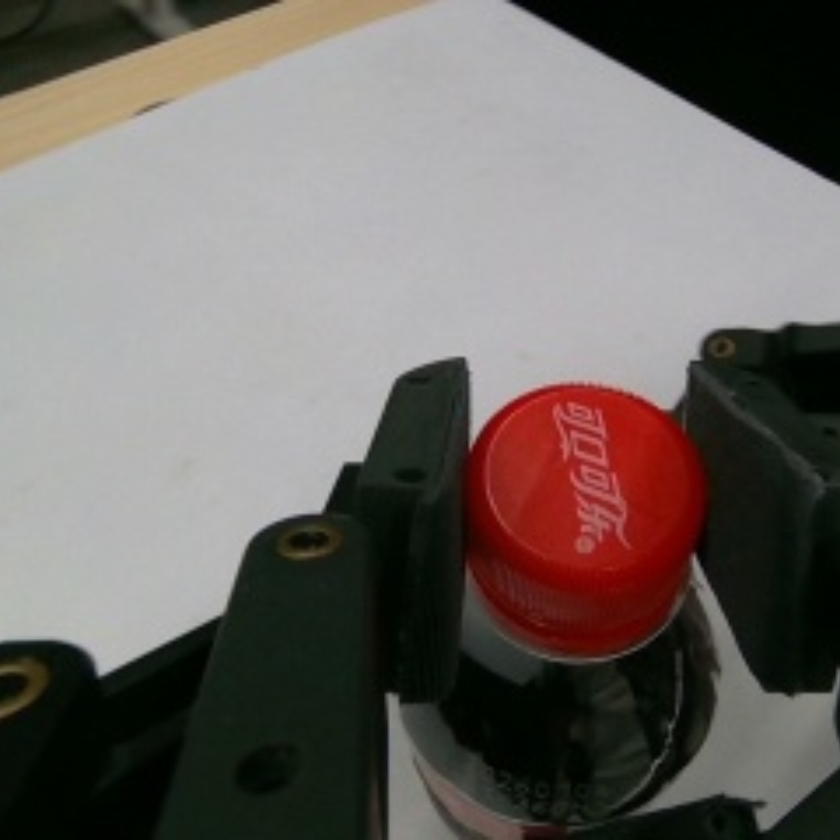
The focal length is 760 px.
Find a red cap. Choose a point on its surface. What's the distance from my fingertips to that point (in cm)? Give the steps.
Where the fingertips would meet: pixel (590, 470), depth ≈ 11.4 cm
Red cap: pixel (586, 491), depth ≈ 9.5 cm
Forward = object depth − fingertip depth = 9.5 − 11.4 = -1.9 cm
Right of the fingertips ≈ -0.2 cm
Down from the fingertips ≈ 0.1 cm
Straight-line distance = √(forward² + right² + down²) = √((-1.9)² + (-0.2)² + 0.1²) = 1.9 cm
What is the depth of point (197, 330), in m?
0.336
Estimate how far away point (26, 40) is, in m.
1.521
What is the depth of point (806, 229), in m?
0.431
